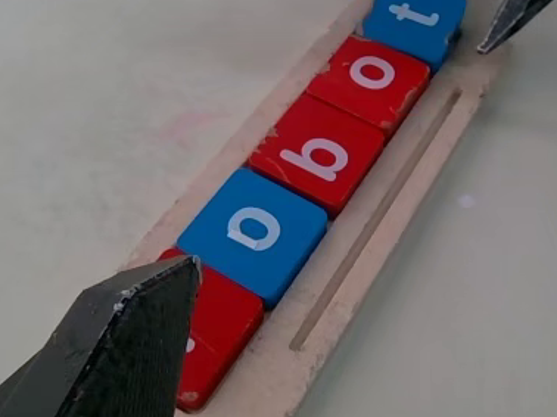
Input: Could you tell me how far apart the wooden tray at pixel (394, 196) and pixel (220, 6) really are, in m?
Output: Approximately 0.104 m.
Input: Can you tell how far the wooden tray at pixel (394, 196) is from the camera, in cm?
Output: Approximately 17.4 cm.
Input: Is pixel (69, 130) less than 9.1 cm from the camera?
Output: No.
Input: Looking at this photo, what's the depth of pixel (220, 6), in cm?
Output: Approximately 22.3 cm.
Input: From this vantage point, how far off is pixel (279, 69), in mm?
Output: Approximately 206 mm.
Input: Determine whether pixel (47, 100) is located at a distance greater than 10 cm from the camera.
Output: Yes.
